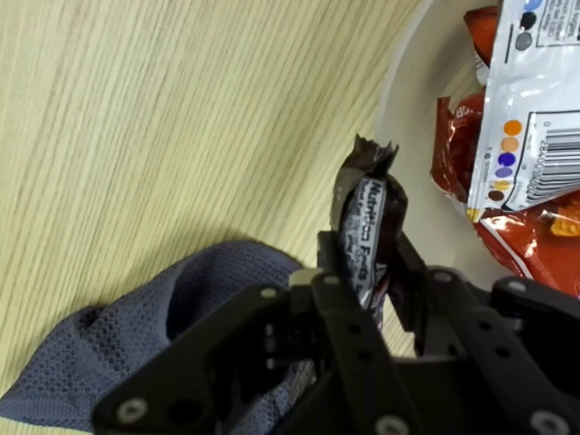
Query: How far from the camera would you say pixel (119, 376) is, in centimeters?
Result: 30 cm
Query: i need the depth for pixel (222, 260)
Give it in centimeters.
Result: 29 cm
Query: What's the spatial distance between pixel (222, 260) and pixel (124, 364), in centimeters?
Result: 10 cm
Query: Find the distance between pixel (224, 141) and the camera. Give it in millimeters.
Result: 278 mm
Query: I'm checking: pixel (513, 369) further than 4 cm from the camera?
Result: yes
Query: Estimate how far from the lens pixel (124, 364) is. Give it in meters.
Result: 0.29 m
